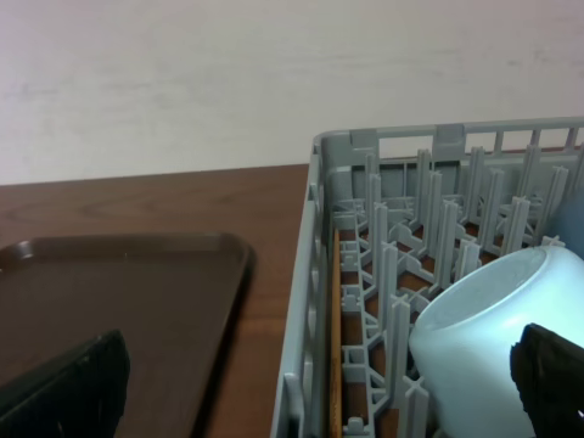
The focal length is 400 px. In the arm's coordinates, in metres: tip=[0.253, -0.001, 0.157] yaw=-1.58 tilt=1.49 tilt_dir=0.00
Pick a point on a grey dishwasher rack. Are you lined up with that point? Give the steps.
Grey dishwasher rack: pixel (307, 341)
Where the gripper would land, going straight down: below the picture
Gap right in the picture: about -0.013 m
Gap up in the picture: about 0.083 m
Picture right, in the arm's axes = (cos(yaw), sin(yaw)) = (cos(-1.58), sin(-1.58)) = (-0.009, -1.000)
Picture up, in the arm's axes = (-sin(yaw), cos(yaw)) = (1.000, -0.009)
Move = gap right * picture right + gap up * picture up = -0.013 * (-0.009, -1.000) + 0.083 * (1.000, -0.009) = (0.083, 0.012) m
Goal = tip + move = (0.253, -0.001) + (0.083, 0.012) = (0.336, 0.011) m
Length of the move = sqrt(0.083^2 + 0.012^2) = 0.084 m
Lined up (within 0.02 m)? 0.084 >= 0.02, so no
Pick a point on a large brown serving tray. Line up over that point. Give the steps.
Large brown serving tray: pixel (88, 303)
Where the gripper would land, going straight down: below the picture
Gap right in the picture: about -0.233 m
Gap up in the picture: about 0.216 m
Picture right, in the arm's axes = (cos(yaw), sin(yaw)) = (cos(-1.58), sin(-1.58)) = (-0.009, -1.000)
Picture up, in the arm's axes = (-sin(yaw), cos(yaw)) = (1.000, -0.009)
Move = gap right * picture right + gap up * picture up = -0.233 * (-0.009, -1.000) + 0.216 * (1.000, -0.009) = (0.218, 0.231) m
Goal = tip + move = (0.253, -0.001) + (0.218, 0.231) = (0.471, 0.230) m
Length of the move = sqrt(0.218^2 + 0.231^2) = 0.318 m
Lined up to begin with (within 0.02 m)? 0.318 >= 0.02, so no
